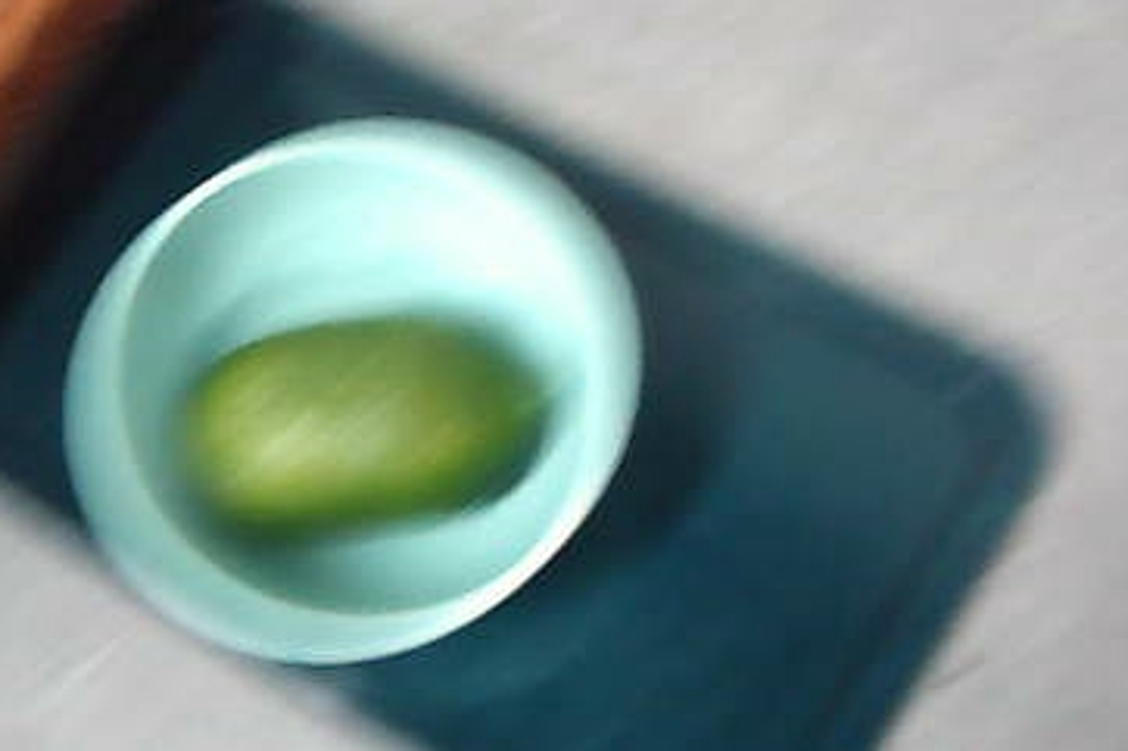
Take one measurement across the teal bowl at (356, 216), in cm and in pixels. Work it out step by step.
True size ≈ 11.9 cm
Opposite edges: (172, 209), (535, 573)
Size in the image = √((535 - 172)² + (573 - 209)²) = 514 px
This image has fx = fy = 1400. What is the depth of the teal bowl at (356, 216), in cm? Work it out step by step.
Depth = focal length · true size / size in the image = 1400 · 11.9 / 514 = 32.4 cm
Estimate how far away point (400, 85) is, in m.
0.381
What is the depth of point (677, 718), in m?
0.337
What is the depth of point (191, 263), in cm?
33.1
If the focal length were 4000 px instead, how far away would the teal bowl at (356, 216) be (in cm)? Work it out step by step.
Depth = focal length · true size / size in the image = 4000 · 11.9 / 514 = 92.6 cm
